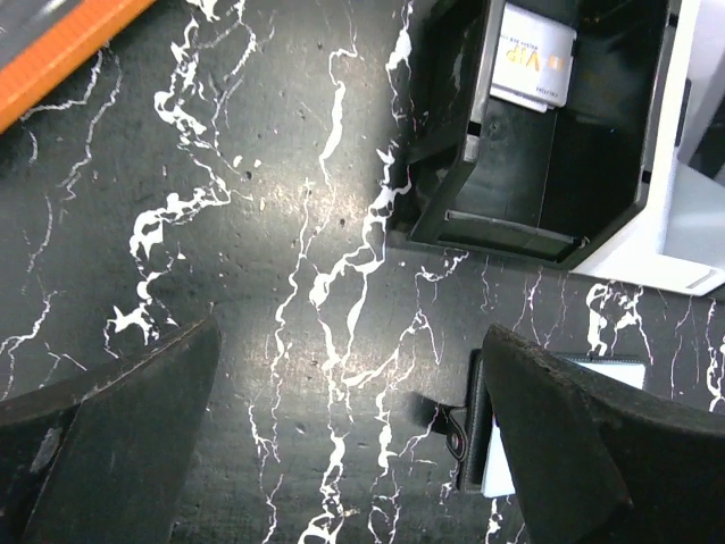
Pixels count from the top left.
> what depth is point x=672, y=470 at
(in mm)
61 mm.
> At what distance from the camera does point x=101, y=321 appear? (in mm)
248 mm.
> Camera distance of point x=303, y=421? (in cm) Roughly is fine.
28 cm.
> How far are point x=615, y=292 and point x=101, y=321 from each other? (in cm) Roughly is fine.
36 cm.
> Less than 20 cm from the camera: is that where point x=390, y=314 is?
No.
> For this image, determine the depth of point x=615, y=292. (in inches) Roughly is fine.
14 in.
